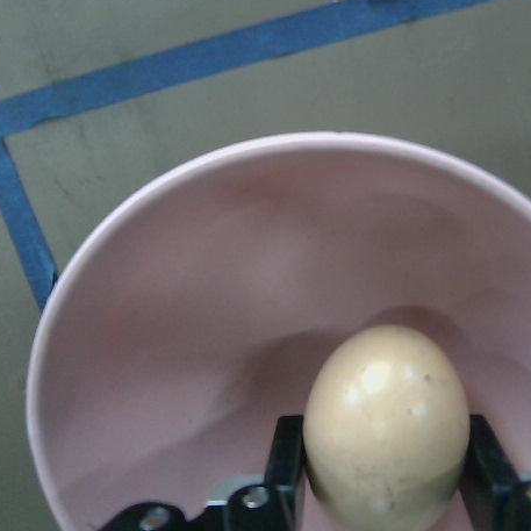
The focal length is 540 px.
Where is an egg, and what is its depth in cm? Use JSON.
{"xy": [386, 431], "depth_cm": 12.6}
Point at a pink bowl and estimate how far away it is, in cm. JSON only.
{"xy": [194, 318], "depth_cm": 16.0}
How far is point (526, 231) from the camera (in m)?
0.11
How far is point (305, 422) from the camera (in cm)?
14.0
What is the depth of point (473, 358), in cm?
15.9
